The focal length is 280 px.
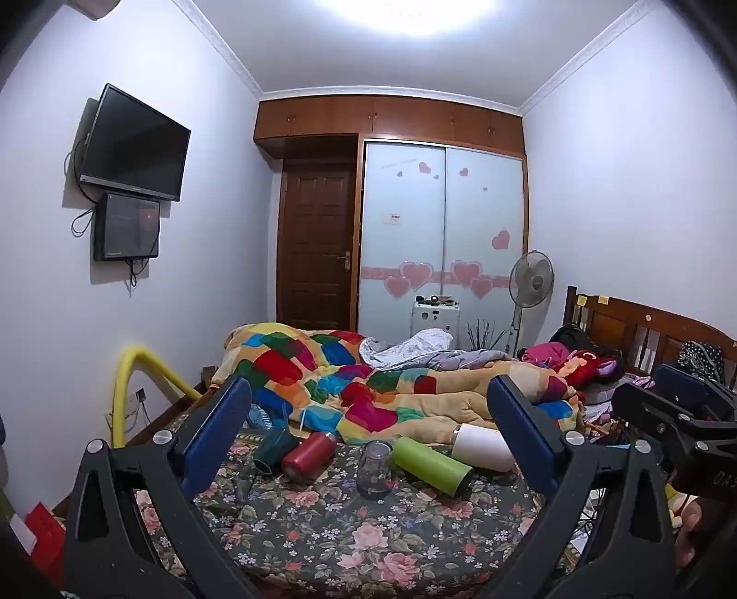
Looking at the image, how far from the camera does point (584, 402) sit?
2.910ft

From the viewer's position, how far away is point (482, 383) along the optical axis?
898mm

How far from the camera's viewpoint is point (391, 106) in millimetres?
2177

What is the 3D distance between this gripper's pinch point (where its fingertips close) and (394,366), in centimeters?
105.8

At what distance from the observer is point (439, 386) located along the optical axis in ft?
3.20

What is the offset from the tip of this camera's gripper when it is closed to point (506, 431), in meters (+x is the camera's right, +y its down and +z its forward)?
(0.056, 0.020, -0.034)

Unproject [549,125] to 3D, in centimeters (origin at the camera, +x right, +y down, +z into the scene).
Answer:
(148.9, -142.2, 168.2)

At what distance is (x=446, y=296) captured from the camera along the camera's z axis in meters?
2.24

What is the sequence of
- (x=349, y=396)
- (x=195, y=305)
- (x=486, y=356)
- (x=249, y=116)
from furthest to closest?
(x=249, y=116) → (x=195, y=305) → (x=486, y=356) → (x=349, y=396)

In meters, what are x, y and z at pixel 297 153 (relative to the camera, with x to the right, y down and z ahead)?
(-0.777, -1.535, 2.690)

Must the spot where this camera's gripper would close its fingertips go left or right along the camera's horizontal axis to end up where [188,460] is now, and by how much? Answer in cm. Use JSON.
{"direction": "left", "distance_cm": 5.8}

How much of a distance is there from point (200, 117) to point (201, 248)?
0.94 m

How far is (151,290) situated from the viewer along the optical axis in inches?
47.40

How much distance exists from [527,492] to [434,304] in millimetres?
1805

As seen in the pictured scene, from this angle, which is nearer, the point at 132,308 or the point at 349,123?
the point at 132,308

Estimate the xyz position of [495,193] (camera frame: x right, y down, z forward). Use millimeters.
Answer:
(1140, -938, 2273)

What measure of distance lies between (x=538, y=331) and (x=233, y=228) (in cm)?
271.5

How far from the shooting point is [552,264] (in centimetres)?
189.9

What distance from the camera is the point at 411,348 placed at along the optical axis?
4.231 feet

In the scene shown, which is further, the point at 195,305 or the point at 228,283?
the point at 228,283

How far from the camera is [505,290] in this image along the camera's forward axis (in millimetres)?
2369

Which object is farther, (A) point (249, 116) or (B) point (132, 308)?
(A) point (249, 116)

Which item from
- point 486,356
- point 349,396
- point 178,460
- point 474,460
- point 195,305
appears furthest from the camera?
point 195,305

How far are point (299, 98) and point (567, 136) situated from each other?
2.37 m

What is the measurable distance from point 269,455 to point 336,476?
0.14m

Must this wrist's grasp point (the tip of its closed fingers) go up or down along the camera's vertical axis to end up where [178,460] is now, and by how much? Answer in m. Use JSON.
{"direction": "down", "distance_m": 0.018}

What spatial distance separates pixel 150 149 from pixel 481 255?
252.9 cm
